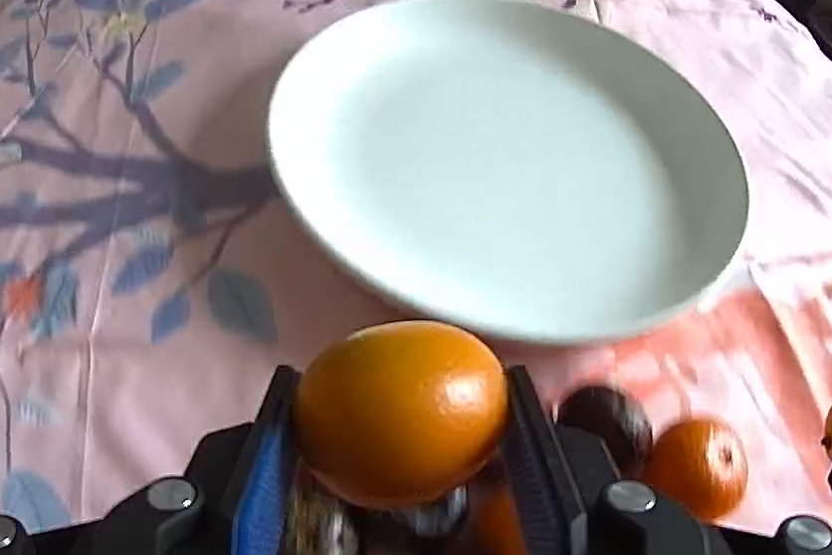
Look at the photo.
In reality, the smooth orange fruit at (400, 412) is 4cm wide.
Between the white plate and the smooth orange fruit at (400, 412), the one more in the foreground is the smooth orange fruit.
